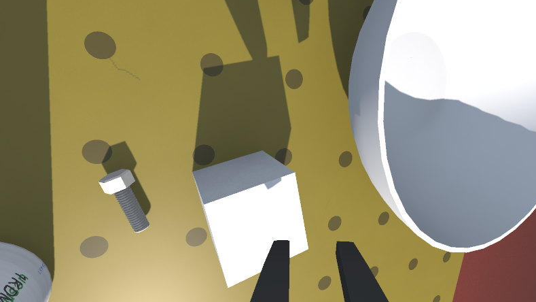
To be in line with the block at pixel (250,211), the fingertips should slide 2.8 cm left.
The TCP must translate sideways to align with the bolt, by 9.3 cm left.
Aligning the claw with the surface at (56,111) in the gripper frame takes 11.9 cm left and 5.0 cm up.
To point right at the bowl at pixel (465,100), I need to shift 14.0 cm right and 3.2 cm up.
